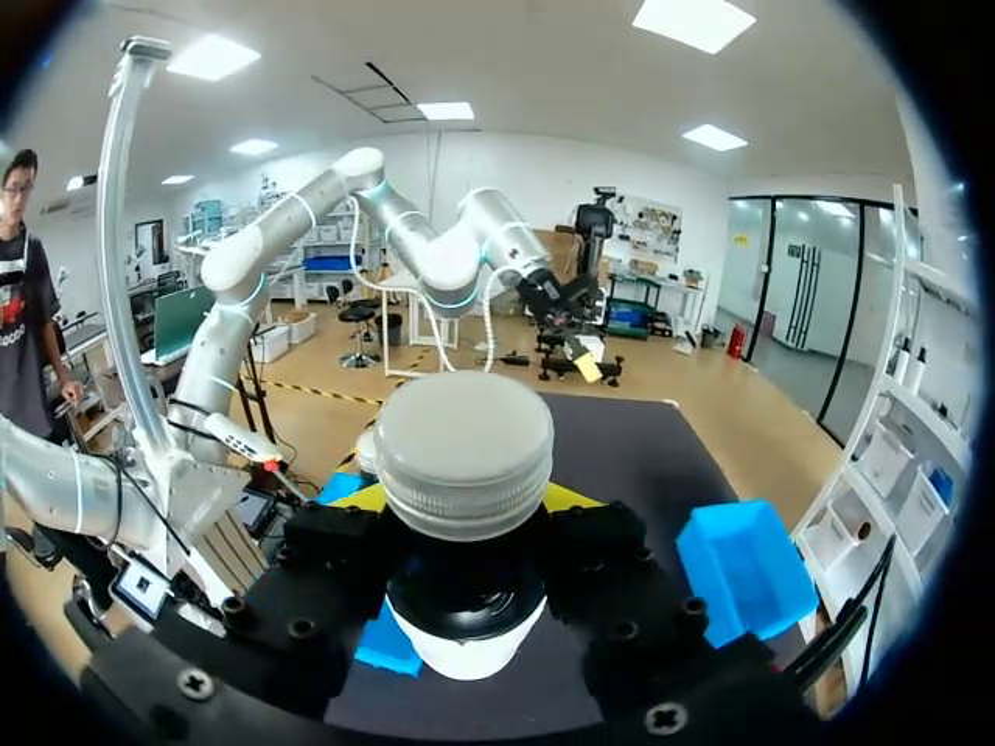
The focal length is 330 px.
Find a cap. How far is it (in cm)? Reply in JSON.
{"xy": [465, 448], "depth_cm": 7.3}
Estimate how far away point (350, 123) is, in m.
2.982
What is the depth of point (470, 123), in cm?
331.8
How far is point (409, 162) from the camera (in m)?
3.831
